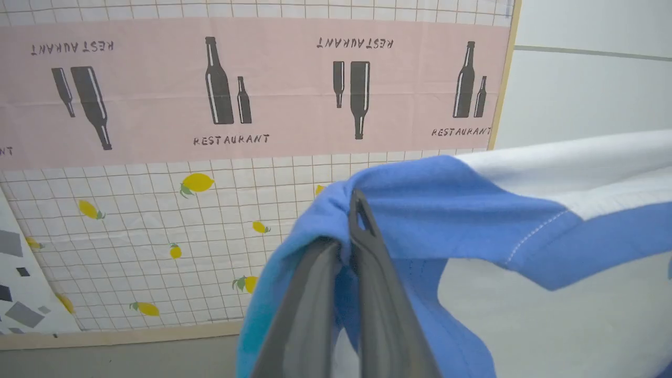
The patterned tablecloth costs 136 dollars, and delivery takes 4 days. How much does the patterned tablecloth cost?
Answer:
136 dollars
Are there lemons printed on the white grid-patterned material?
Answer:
Yes, there are.
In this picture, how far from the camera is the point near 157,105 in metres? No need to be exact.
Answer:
0.57
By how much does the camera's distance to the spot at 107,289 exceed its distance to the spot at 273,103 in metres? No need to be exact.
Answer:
0.11
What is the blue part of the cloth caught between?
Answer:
The dark gripper jaws
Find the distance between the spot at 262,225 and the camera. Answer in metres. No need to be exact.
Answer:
0.71
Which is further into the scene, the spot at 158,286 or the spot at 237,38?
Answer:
spot at 158,286
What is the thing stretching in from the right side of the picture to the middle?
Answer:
It is a piece of blue and white fabric.
